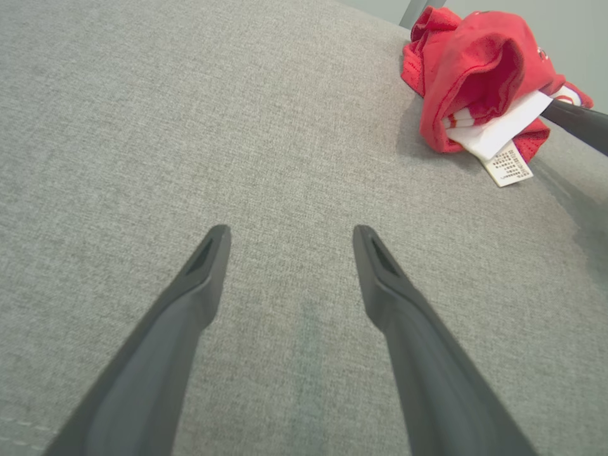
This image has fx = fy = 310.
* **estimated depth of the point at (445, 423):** 5.5 cm
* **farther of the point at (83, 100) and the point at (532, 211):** the point at (532, 211)
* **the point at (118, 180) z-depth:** 13.4 cm
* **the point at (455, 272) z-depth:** 16.4 cm
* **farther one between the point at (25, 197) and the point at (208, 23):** the point at (208, 23)
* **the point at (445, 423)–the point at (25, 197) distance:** 16.2 cm
